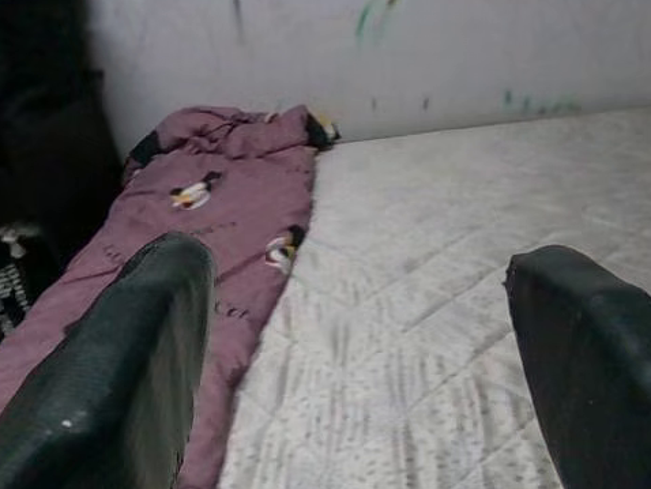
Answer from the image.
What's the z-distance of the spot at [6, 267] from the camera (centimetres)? 124.0 centimetres.
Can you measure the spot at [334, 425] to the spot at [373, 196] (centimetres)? 56.0 centimetres.
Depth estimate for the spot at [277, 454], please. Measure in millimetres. 570 millimetres.
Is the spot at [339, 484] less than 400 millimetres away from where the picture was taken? No.
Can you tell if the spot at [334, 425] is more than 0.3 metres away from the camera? Yes.
